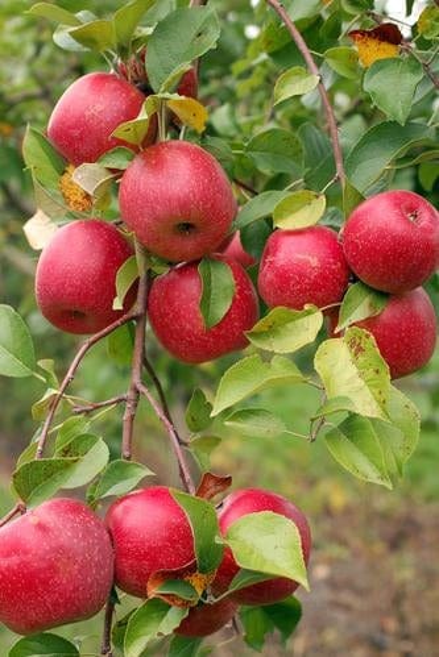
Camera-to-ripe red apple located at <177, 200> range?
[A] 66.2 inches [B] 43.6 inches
B
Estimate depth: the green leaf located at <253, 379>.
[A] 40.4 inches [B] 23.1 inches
A
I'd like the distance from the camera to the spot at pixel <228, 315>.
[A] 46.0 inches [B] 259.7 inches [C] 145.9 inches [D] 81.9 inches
A
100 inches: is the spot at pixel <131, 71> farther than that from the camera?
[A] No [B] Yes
A
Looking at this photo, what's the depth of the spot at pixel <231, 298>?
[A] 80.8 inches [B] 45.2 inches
B
